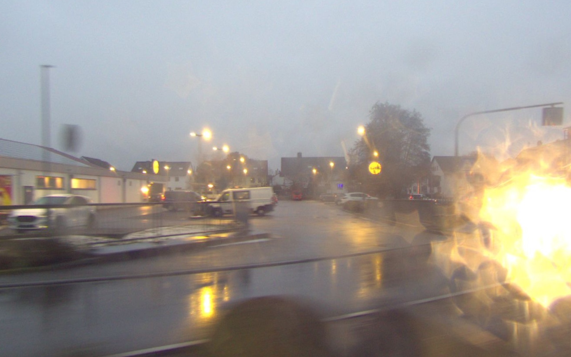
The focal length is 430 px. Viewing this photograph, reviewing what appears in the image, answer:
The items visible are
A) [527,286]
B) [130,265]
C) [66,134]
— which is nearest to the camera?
[527,286]

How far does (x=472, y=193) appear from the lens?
23454 millimetres

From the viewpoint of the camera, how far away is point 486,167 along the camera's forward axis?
2326cm

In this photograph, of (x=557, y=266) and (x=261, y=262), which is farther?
(x=261, y=262)

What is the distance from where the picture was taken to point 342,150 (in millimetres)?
42377

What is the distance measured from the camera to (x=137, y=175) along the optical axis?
54.1 metres

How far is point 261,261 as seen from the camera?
31.6ft

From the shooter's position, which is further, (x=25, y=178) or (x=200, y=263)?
(x=25, y=178)

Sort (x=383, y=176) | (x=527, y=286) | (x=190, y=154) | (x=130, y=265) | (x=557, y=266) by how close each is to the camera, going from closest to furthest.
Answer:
(x=527, y=286)
(x=557, y=266)
(x=130, y=265)
(x=190, y=154)
(x=383, y=176)

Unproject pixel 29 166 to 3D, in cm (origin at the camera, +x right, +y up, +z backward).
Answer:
(-1882, 86, -3104)

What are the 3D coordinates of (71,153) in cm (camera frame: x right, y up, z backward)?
(-447, 50, -887)

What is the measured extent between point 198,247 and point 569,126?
60570 millimetres

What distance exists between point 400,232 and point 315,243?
17.2 ft

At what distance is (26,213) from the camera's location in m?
16.7

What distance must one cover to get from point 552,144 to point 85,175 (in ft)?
190

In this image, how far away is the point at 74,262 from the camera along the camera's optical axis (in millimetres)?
8561

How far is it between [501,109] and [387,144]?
20022 millimetres

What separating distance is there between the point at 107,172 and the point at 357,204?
26.1m

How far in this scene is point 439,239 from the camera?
14635mm

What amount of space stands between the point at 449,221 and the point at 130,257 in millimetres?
16492

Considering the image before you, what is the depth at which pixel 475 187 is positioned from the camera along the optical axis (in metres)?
23.6

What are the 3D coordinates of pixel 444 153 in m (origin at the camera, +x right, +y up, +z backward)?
(8.68, 1.30, -24.10)

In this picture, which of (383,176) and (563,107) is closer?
(563,107)
